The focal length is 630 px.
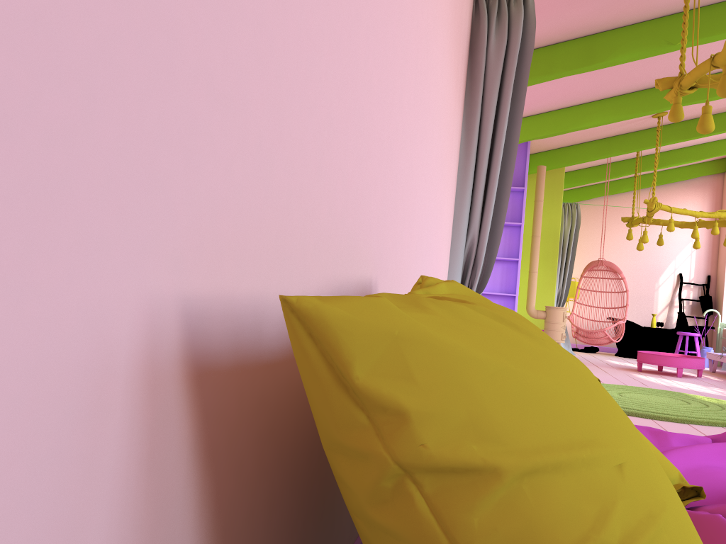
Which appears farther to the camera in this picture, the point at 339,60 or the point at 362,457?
the point at 339,60

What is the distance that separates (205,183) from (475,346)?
35 centimetres

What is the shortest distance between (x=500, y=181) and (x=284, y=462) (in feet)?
10.4

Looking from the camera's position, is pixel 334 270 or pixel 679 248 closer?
pixel 334 270

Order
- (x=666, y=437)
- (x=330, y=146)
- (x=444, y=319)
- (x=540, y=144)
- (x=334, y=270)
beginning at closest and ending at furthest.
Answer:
1. (x=444, y=319)
2. (x=330, y=146)
3. (x=334, y=270)
4. (x=666, y=437)
5. (x=540, y=144)

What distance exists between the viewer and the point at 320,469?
1269 mm

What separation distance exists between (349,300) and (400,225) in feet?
4.45

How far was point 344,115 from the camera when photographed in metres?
1.23

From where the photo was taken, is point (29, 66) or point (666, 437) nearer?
point (29, 66)

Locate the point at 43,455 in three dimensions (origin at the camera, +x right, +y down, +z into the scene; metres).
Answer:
(-0.24, 0.13, 0.48)

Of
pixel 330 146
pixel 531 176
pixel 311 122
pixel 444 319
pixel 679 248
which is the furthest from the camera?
pixel 679 248

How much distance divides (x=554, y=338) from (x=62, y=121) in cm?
878

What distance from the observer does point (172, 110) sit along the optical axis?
0.62 meters

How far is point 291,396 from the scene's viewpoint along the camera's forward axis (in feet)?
3.45

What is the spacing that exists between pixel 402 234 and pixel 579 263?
476 inches

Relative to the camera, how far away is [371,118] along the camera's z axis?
57.8 inches

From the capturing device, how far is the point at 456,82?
11.0ft

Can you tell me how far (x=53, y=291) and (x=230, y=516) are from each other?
0.48m

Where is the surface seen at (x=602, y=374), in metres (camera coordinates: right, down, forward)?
(3.11, 1.24, 8.16)

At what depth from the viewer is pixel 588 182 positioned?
11.2 metres

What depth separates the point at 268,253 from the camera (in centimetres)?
90

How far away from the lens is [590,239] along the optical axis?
13.2 meters

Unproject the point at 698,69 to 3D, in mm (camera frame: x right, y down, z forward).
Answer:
(2168, -1354, 4060)
